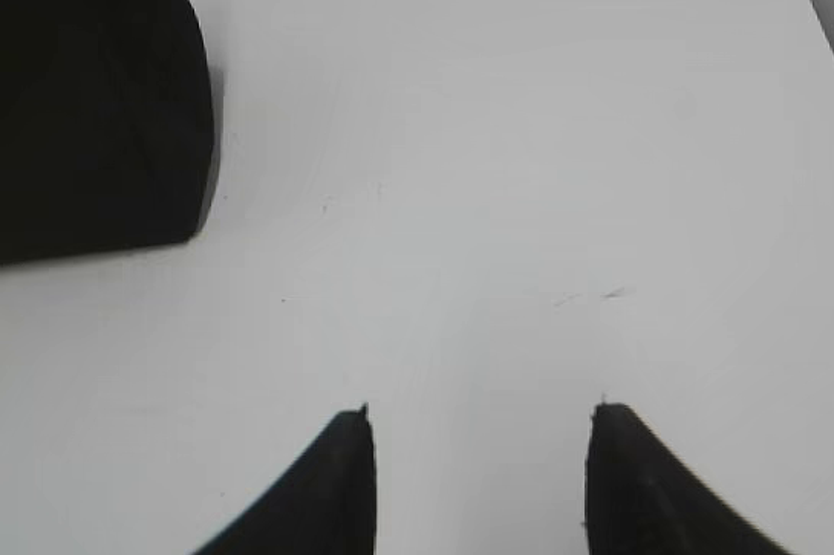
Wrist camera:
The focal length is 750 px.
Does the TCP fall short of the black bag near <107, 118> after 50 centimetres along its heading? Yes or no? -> No.
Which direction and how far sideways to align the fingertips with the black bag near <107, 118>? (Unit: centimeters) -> Left 16.7 centimetres.
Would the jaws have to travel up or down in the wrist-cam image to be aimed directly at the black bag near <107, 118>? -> Up.
